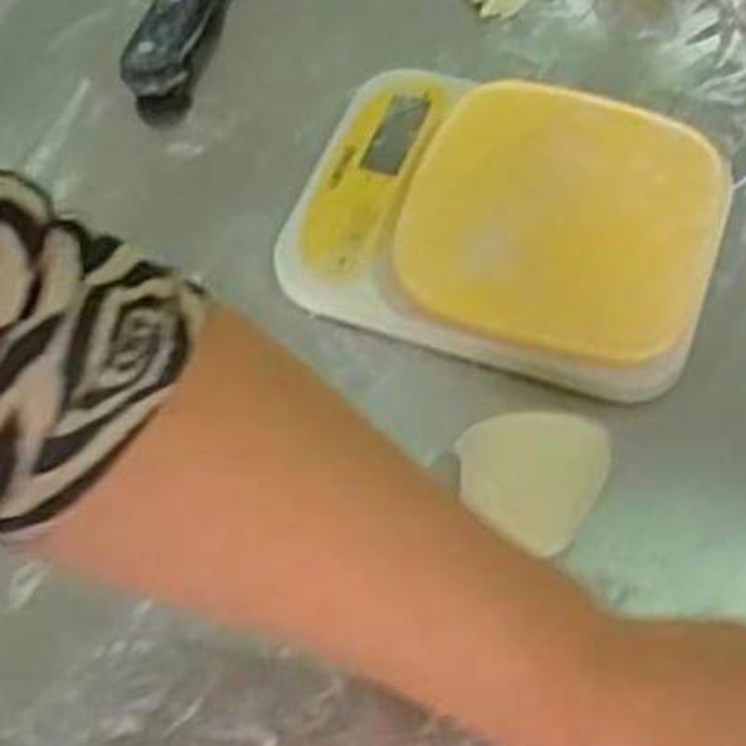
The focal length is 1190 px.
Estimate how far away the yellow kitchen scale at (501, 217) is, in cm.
56.8
